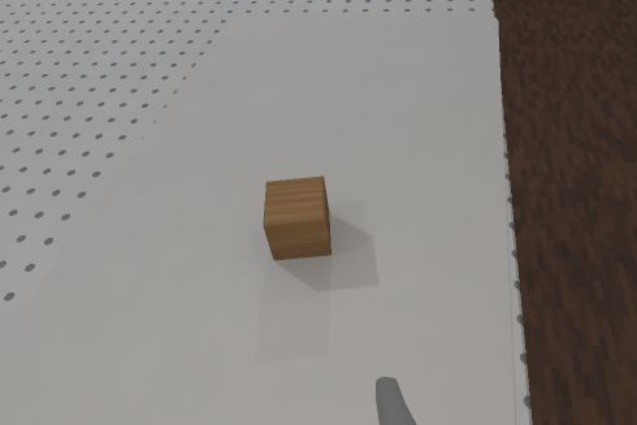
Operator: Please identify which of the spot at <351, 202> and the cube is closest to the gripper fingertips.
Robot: The cube
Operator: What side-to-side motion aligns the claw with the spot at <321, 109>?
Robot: Right 2.7 centimetres
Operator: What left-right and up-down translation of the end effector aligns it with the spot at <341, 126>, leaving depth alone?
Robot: Right 4.5 centimetres and up 5.5 centimetres
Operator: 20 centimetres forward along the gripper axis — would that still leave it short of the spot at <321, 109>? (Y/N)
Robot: Y
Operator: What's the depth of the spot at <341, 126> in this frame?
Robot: About 44.9 centimetres
